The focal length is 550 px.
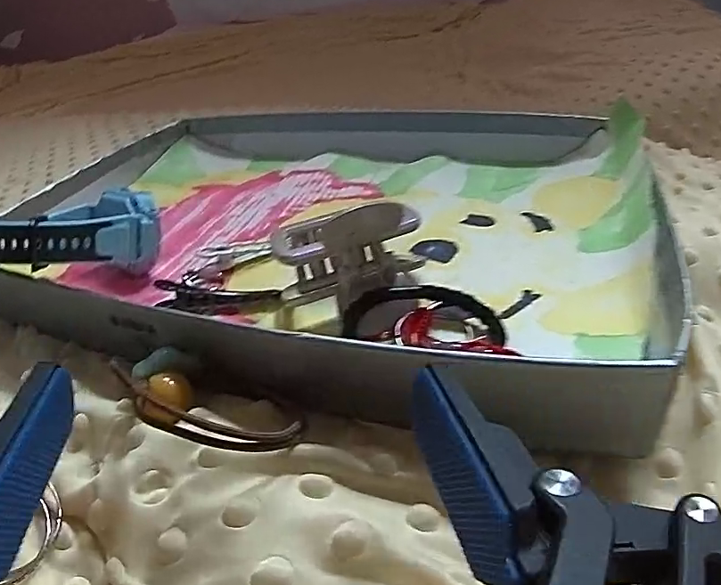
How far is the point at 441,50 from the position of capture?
831 mm

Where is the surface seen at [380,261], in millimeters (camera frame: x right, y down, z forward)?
(7, -12, 207)

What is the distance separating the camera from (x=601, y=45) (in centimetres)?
55.9

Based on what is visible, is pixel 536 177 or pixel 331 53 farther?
pixel 331 53

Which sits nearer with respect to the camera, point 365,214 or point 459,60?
point 365,214

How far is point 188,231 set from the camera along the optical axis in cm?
30.8

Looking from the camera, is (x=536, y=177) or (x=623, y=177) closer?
(x=623, y=177)

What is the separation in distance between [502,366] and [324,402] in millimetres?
55

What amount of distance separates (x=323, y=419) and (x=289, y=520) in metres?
0.04

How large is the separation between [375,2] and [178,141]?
79.7cm

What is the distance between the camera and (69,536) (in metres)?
0.14

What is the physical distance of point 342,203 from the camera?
322 millimetres

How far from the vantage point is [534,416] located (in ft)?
0.48

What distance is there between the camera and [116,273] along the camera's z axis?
25.5 cm

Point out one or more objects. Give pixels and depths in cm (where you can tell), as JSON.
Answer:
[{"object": "beaded cord bracelet", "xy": [170, 388]}, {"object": "grey tray", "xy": [401, 379]}, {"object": "rings", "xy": [50, 517]}, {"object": "blue watch", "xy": [90, 237], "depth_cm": 22.7}]

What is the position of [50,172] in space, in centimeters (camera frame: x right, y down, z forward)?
(-26.9, -10.3, 41.7)

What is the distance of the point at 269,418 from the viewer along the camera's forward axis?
0.532ft

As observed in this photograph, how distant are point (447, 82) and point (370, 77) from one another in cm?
12.0
